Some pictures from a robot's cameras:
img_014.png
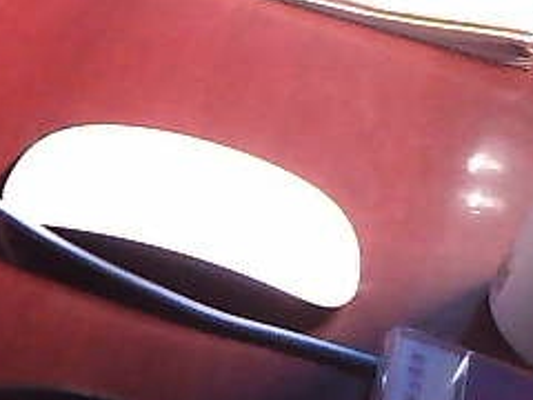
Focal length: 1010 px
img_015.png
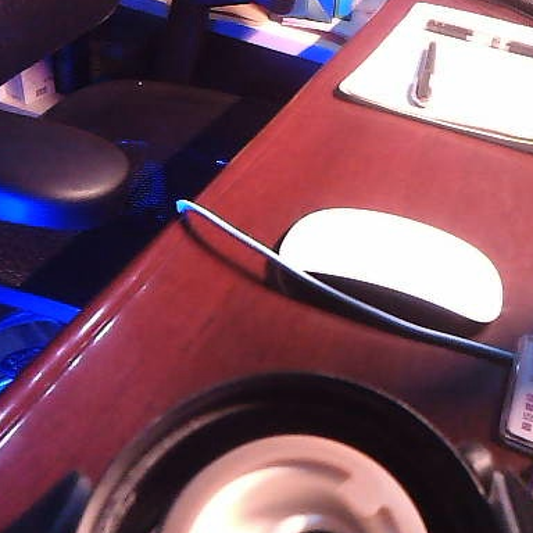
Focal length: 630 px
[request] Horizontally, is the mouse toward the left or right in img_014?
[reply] left
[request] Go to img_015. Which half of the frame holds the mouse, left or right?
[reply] right
